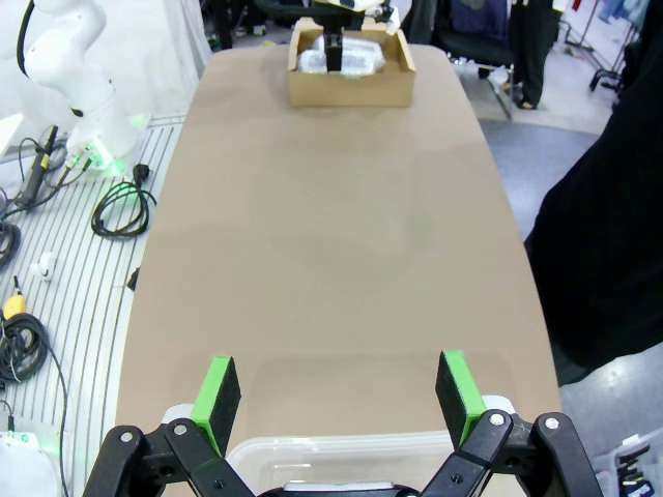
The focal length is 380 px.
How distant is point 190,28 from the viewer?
1721mm

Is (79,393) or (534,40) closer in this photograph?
(79,393)

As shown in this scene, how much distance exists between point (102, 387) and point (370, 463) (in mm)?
482

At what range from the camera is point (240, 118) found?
2.293ft

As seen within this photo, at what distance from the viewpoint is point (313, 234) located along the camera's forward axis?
55.8cm

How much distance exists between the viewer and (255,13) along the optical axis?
95.91 inches

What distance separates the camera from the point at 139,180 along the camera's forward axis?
768 mm

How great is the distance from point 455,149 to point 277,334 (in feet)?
1.502

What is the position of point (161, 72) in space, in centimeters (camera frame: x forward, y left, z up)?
(167.4, 89.4, 96.6)

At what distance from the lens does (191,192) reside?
602mm

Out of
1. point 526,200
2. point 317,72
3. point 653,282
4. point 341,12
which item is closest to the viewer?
point 653,282

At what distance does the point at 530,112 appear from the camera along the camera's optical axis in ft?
7.100

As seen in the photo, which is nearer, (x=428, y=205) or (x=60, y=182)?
(x=428, y=205)

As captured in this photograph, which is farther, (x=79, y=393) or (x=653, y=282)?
(x=79, y=393)

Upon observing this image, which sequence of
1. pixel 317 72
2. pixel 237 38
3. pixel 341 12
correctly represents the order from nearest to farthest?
pixel 341 12 < pixel 317 72 < pixel 237 38

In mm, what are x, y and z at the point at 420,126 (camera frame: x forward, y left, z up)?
(685, -170, 251)

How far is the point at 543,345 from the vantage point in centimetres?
46.5

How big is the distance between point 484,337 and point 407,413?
5.83 inches

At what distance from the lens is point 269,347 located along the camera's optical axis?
47.0 cm

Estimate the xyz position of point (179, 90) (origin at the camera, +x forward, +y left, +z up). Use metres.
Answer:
(1.796, 0.824, 0.904)

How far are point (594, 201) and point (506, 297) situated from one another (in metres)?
0.223

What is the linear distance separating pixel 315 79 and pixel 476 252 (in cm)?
42.8

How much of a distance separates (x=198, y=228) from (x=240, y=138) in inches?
8.24
